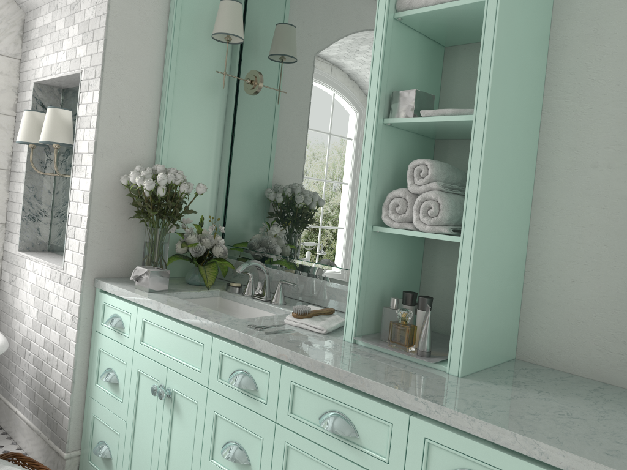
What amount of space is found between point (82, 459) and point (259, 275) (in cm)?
139

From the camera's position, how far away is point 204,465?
2183 millimetres

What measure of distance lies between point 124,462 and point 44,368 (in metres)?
0.87

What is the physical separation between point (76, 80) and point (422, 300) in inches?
97.4

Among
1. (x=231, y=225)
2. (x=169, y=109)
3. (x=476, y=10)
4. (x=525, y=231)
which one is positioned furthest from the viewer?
(x=231, y=225)

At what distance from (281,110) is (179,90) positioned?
0.61 m

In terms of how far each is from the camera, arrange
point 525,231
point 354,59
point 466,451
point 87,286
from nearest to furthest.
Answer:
point 466,451 < point 525,231 < point 354,59 < point 87,286

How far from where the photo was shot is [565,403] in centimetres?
161

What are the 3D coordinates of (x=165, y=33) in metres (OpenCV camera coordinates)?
(-0.84, -1.02, 3.09)

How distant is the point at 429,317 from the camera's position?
1.89 meters

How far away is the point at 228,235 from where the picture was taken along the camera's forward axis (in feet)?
10.9

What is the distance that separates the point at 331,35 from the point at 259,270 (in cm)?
127

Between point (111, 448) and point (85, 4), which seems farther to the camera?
point (85, 4)

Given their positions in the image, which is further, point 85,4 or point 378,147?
point 85,4

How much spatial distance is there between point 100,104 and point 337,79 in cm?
125

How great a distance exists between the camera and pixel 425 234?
6.32 ft

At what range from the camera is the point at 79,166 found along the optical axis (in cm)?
295

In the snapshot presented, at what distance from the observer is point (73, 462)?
291 centimetres

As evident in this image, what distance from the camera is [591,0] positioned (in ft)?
6.46

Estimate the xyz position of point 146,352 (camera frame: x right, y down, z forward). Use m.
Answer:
(-0.78, 0.65, 2.53)

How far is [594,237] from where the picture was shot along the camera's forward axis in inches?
75.5

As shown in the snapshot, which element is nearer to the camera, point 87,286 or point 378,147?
point 378,147

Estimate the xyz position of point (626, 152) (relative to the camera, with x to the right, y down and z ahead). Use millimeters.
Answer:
(1076, -205, 1864)
